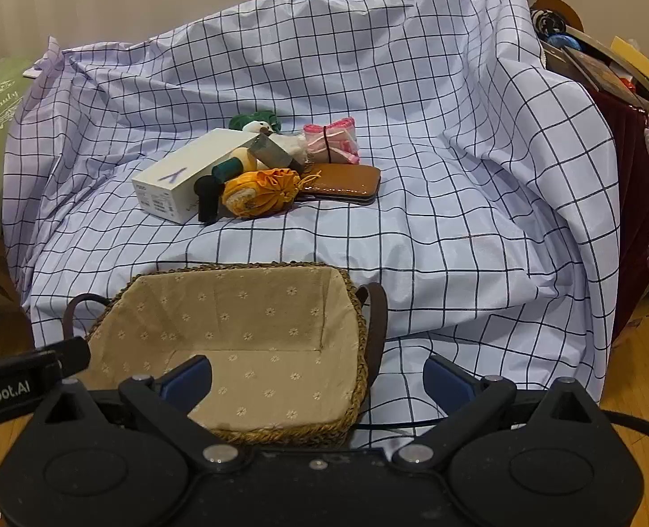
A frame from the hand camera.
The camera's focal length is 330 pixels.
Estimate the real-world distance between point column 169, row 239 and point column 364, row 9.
51.4 cm.
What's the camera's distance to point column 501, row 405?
7.0 cm.
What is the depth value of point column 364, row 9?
47.1 cm.
